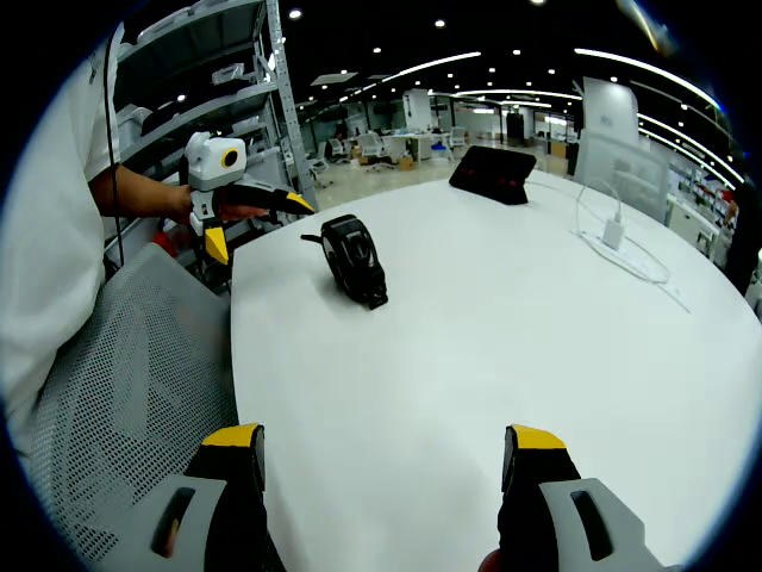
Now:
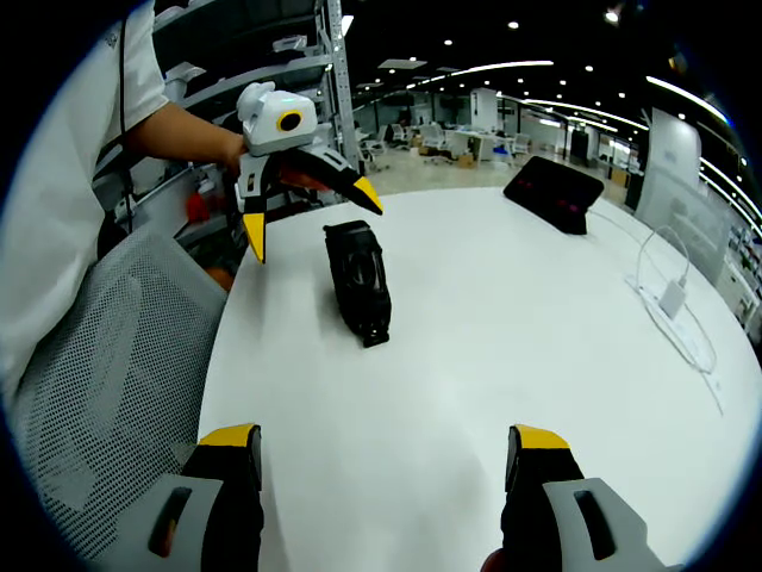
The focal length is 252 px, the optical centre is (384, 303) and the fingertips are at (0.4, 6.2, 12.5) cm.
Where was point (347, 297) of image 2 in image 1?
[350, 272]
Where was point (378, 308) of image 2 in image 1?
[374, 278]
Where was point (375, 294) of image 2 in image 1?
[370, 268]
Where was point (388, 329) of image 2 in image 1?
[386, 292]
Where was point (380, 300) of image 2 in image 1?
[374, 272]
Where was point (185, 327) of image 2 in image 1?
[196, 340]
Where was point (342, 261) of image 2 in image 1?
[341, 243]
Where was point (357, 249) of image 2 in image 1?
[353, 232]
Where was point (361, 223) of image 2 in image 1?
[349, 216]
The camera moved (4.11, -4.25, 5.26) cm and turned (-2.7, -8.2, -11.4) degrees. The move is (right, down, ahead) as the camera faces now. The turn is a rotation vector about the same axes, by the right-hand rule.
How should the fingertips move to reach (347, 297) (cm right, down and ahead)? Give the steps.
In image 1: (350, 272)
Lens distortion: small
Corrected for the turn = (350, 272) rotated by (2.7, 8.2, 11.4) degrees = (394, 258)
Disparity in x = 394 − 347 = 47 px
Pixels from centre = 394 − 384 = 10 px
Depth = (focal length × move right − pixels from centre × move ahead) ÷ disparity = (252 × 4.11 − 10 × 5.26) ÷ 47 = (1035.72 − 52.6) ÷ 47 = 983.12 ÷ 47 = 20.9 cm
Right of the camera = (x − centre x) × depth ÷ focal length = (347 − 384) × 20.9 ÷ 252 = -3.1 cm
Down from the camera = (y − centre y) × depth ÷ focal length = (297 − 303) × 20.9 ÷ 252 = -0.5 cm
Offset = (right, down, depth) − fingertips = (-3.1, -0.5, 20.9) − (0.4, 6.2, 12.5) = (-3.5, -6.7, 8.4) cm
Between the fingers? no
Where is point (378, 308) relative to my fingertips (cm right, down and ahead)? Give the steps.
In image 1: (374, 278)
Lens distortion: small
Corrected for the turn = (374, 278) rotated by (2.7, 8.2, 11.4) degrees = (416, 268)
Disparity in y = 268 − 308 = -40 px
Pixels from centre = 268 − 303 = -35 px
Depth = (focal length × move down − pixels from centre × move ahead) ÷ disparity = (252 × (-4.25) − (-35) × 5.26) ÷ (-40) = (-1071 − (-184.1)) ÷ (-40) = -886.9 ÷ (-40) = 22.2 cm
Right of the camera = (x − centre x) × depth ÷ focal length = (378 − 384) × 22.2 ÷ 252 = -0.5 cm
Down from the camera = (y − centre y) × depth ÷ focal length = (308 − 303) × 22.2 ÷ 252 = 0.4 cm
Offset = (right, down, depth) − fingertips = (-0.5, 0.4, 22.2) − (0.4, 6.2, 12.5) = (-0.9, -5.8, 9.7) cm
Between the fingers? no
